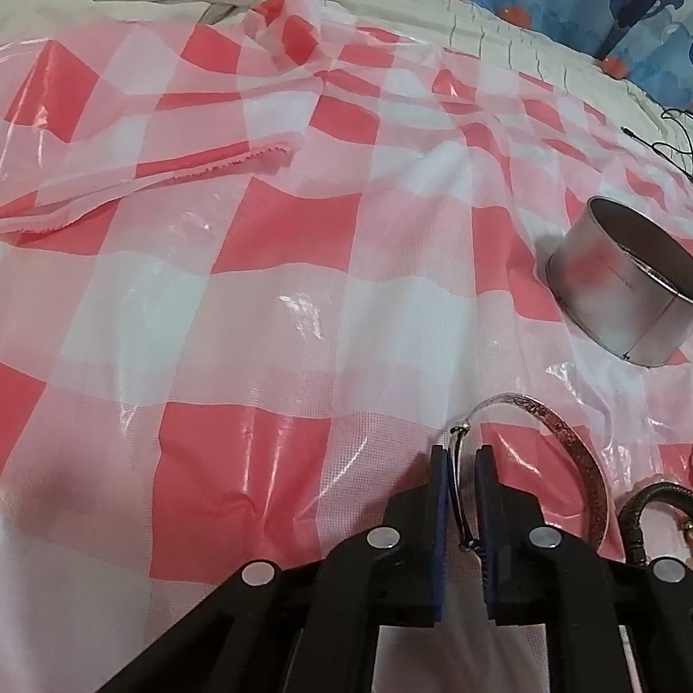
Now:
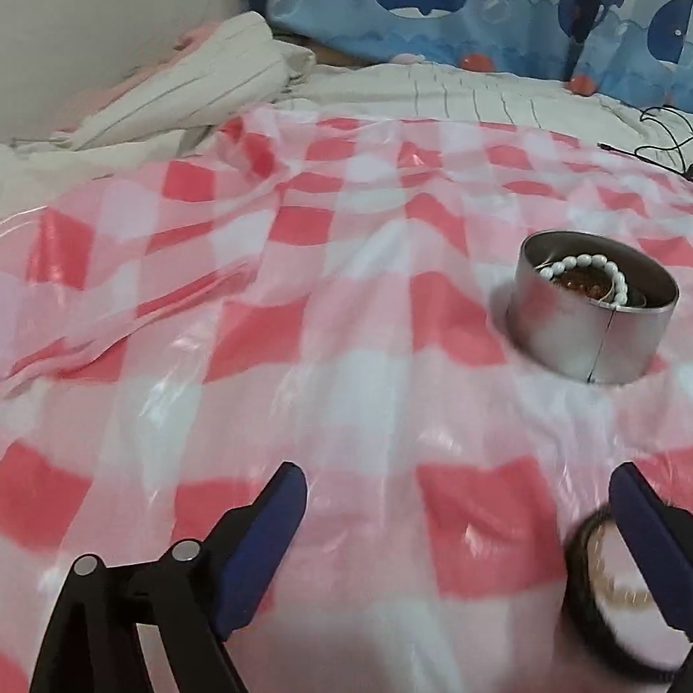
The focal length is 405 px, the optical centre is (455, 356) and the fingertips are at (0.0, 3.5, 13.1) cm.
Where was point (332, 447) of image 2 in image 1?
[389, 390]
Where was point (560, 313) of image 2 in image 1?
[621, 284]
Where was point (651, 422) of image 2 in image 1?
[675, 411]
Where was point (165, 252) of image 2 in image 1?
[180, 113]
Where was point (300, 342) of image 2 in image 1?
[347, 248]
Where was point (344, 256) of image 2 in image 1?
[396, 164]
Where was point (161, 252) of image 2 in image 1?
[174, 112]
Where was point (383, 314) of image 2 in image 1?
[447, 240]
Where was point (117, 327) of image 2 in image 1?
[109, 186]
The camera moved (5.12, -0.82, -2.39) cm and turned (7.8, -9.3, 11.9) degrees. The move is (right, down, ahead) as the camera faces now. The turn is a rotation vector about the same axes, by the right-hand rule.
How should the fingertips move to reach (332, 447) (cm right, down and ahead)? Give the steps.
Match in image 1: (389, 390)
Lens distortion: small
With the camera's turn undone = (389, 390) rotated by (-7.8, 9.3, -11.9) degrees = (468, 452)
Parallax in x = 468 − 332 = 136 px
Pixels from centre = 468 − 455 = 13 px
Depth = (focal length × move right − pixels from centre × move ahead) ÷ parallax = (405 × 5.12 − 13 × (-2.39)) ÷ 136 = (2073.6 − (-31.07)) ÷ 136 = 2104.67 ÷ 136 = 15.5 cm
Right of the camera ≈ -4.9 cm
Down from the camera ≈ 3.6 cm
From the fingertips = (right, down, depth) − fingertips = (-4.9, 3.6, 15.5) − (0.0, 3.5, 13.1) = (-4.9, 0.1, 2.4) cm
Would the fingertips close on that exact spot? no
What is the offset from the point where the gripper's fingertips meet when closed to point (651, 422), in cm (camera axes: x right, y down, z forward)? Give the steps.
Match in image 1: (675, 411)
Lens distortion: too large to triangulate
Estimated depth ≈ 19.3 cm
Right of the camera ≈ 10.3 cm
Down from the camera ≈ 3.4 cm
From the fingertips = (right, down, depth) − fingertips = (10.3, 3.4, 19.3) − (0.0, 3.5, 13.1) = (10.3, -0.1, 6.2) cm
Would the fingertips close on that exact spot? no
